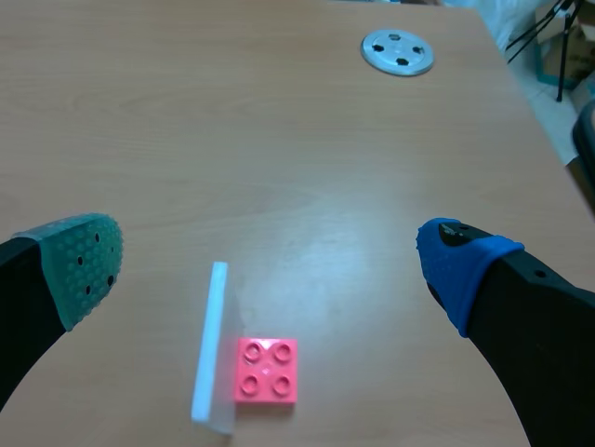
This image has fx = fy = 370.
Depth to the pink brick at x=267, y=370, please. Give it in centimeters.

Approximately 19.7 centimeters

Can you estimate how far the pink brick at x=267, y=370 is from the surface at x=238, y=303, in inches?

Approximately 1.9 inches

